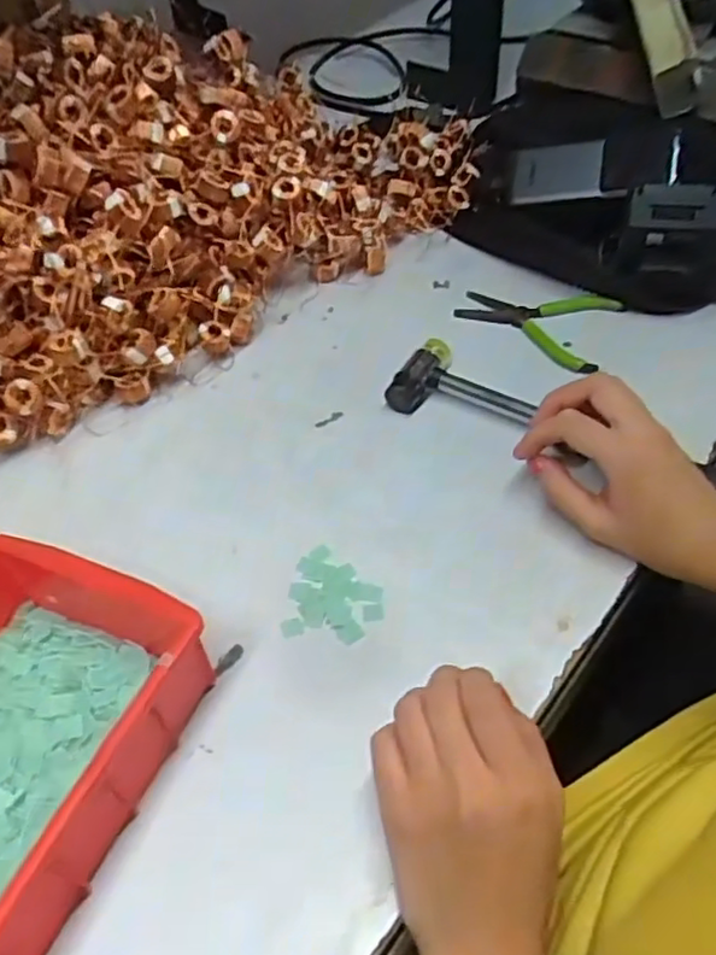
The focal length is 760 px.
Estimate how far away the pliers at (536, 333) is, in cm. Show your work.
Edge pixels: (453, 311), (599, 369)
Physical span across the line of sight ≈ 12.0 cm
Apparent span = sqrt((599 - 453)^2 + (369 - 311)^2) = 157 px
Distance = focal length * physical span / apparent span = 760 * 12.0 / 157 = 58.1 cm
